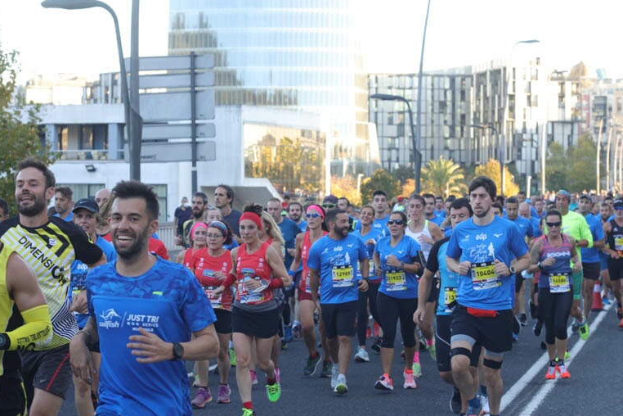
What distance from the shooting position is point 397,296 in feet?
37.7

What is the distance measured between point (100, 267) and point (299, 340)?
11.6m

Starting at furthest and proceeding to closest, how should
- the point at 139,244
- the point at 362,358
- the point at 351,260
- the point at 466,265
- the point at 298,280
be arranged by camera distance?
the point at 298,280 → the point at 362,358 → the point at 351,260 → the point at 466,265 → the point at 139,244

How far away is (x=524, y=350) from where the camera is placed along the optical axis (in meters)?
14.2

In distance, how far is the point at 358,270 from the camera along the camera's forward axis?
11632mm

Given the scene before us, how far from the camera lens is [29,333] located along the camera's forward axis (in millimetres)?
5195

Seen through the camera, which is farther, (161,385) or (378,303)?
(378,303)

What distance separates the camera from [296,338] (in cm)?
1628

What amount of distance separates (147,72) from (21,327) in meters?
14.8

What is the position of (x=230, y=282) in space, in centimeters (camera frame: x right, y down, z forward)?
(-77, 71, 1051)

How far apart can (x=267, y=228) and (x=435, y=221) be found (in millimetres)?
9088

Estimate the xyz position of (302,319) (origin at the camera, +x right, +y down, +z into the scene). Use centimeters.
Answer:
(-9, 120, 1181)

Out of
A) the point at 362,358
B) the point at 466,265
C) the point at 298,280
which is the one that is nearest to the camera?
the point at 466,265

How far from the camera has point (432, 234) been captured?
43.4 ft

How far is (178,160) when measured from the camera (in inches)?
716

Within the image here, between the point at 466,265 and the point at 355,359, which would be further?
the point at 355,359

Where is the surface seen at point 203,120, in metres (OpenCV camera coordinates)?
(-1.94, -1.56, 19.75)

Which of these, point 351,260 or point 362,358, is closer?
point 351,260

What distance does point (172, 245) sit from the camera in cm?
2890

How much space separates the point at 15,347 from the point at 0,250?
0.50 meters

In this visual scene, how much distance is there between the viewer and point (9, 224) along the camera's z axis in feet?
21.6

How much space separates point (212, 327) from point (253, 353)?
211 inches

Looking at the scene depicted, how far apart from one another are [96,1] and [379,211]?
5.23 m
